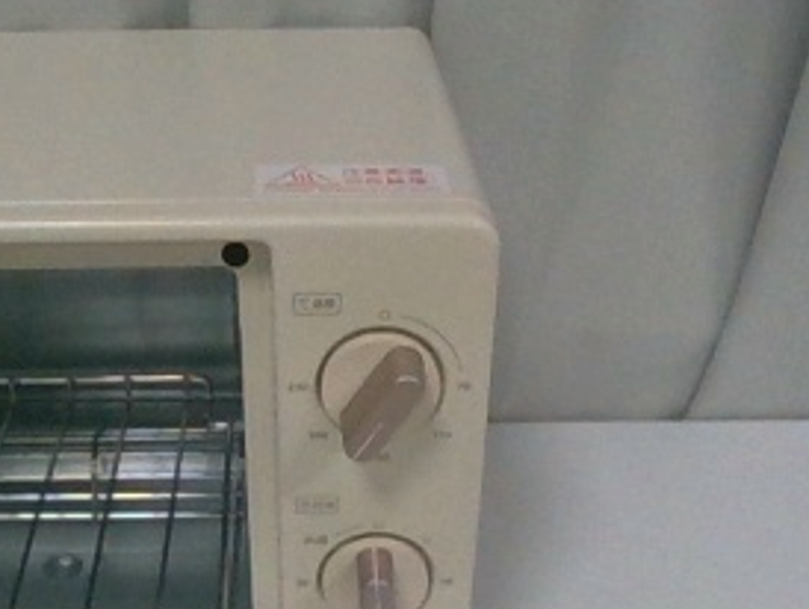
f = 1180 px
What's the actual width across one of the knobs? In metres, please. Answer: 0.034 m.
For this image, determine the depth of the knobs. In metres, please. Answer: 0.333 m.
